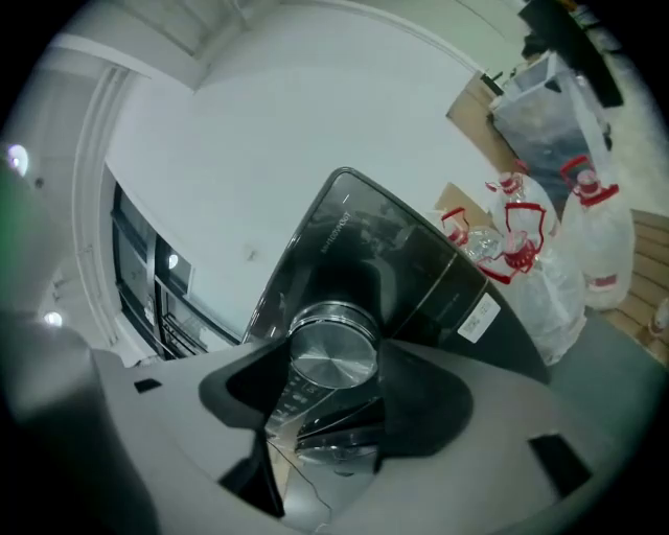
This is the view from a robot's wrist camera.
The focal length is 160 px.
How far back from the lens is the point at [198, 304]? 152.9cm
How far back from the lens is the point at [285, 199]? 78.5cm
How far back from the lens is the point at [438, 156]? 64.7cm
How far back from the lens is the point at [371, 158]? 68.8cm
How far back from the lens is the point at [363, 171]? 71.1cm
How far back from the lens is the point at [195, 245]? 91.7cm
